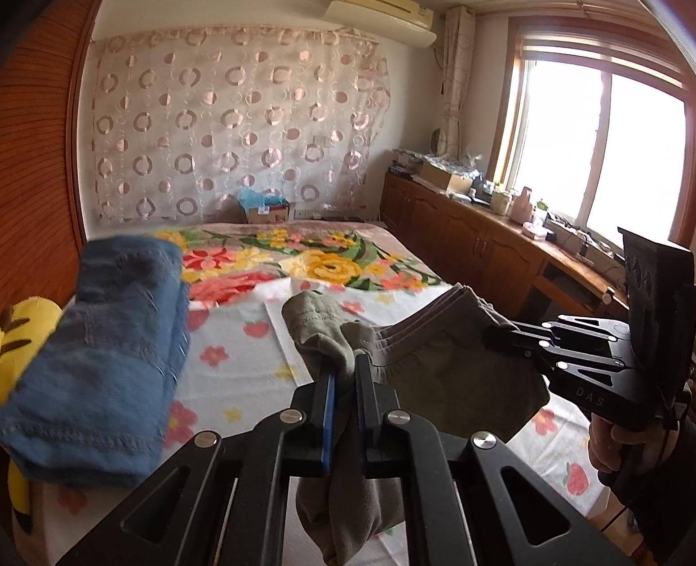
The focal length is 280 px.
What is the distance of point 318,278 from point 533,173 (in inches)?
63.84

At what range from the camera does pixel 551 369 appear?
133 millimetres

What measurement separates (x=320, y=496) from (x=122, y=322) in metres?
0.20

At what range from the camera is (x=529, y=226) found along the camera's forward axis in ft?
4.01

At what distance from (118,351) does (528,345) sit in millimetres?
297

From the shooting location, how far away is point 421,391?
16.7 cm

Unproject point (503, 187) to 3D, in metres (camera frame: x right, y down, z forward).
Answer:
(1.071, -0.676, 1.633)

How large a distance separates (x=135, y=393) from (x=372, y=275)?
956 millimetres

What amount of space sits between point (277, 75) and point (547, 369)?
6.581ft

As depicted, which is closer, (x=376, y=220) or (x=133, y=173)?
(x=133, y=173)

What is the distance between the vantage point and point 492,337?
17.7 centimetres

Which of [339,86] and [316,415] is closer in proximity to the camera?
[316,415]

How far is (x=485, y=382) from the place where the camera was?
0.553ft

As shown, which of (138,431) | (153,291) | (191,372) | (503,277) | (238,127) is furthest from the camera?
(238,127)

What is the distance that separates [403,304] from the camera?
427mm

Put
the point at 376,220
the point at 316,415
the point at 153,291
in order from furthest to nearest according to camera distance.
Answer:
the point at 376,220
the point at 153,291
the point at 316,415

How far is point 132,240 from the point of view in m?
0.24

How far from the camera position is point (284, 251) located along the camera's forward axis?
110.4 centimetres

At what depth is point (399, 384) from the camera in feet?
0.55

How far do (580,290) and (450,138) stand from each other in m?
1.39

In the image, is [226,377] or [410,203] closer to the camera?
[226,377]

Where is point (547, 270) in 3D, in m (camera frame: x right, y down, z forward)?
(0.962, -0.075, 1.094)

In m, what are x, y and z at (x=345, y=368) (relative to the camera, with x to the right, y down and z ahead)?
(-0.001, 0.035, 0.110)
